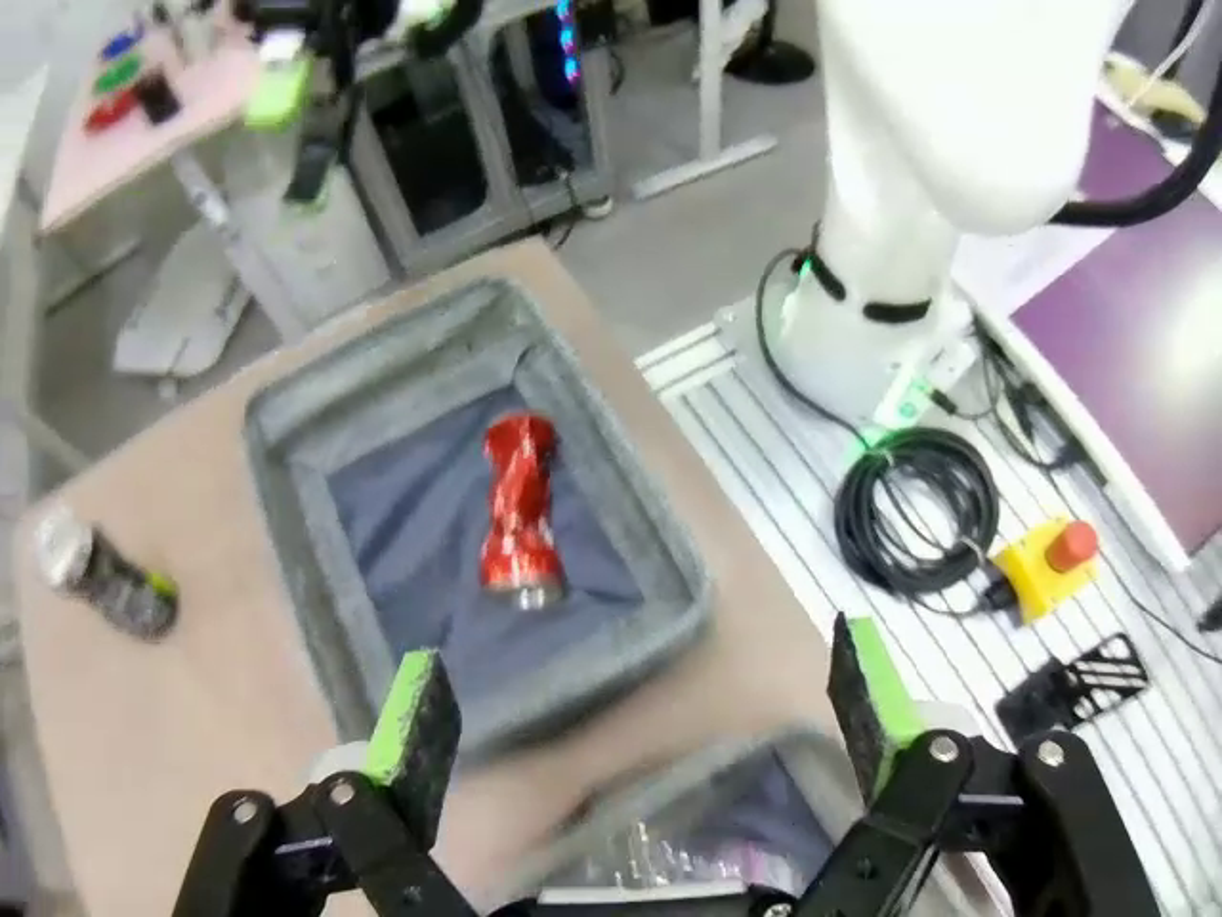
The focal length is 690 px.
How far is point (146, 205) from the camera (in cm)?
214.1
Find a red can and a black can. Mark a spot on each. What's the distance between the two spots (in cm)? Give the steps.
Red can: at (520, 505), depth ≈ 41.8 cm
Black can: at (105, 579), depth ≈ 37.0 cm
Gap across the image ≈ 28.5 cm
Depth gap = 41.8 - 37.0 = 4.8 cm
Straight-line distance = sqrt(gap across the image^2 + depth gap^2) = sqrt(28.5^2 + 4.8^2) = 28.9 cm
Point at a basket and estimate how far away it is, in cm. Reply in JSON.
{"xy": [289, 409], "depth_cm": 45.8}
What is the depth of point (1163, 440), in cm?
52.9
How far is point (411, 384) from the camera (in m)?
0.499
